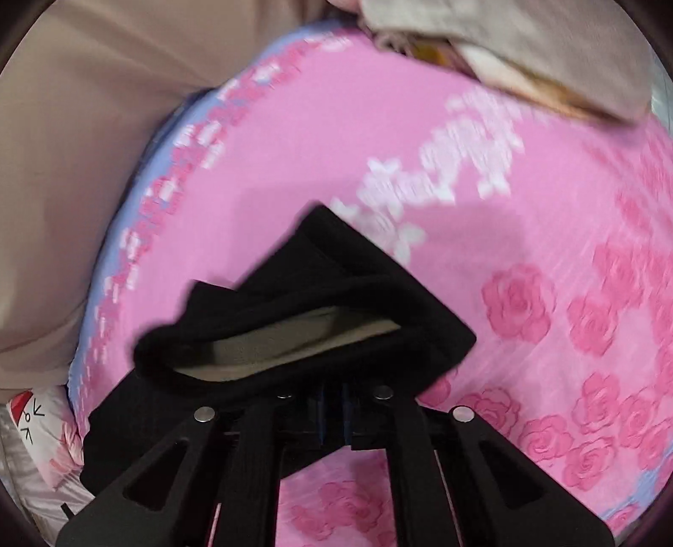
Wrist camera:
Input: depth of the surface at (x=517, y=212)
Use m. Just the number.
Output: 0.115
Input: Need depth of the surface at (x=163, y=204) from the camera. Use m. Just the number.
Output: 0.242
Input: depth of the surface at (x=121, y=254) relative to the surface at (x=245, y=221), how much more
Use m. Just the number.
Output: 0.088
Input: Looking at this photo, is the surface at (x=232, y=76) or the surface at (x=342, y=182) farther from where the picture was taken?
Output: surface at (x=232, y=76)
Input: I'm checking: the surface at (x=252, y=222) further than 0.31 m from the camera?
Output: nope
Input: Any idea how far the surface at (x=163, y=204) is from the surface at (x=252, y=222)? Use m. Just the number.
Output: 0.153
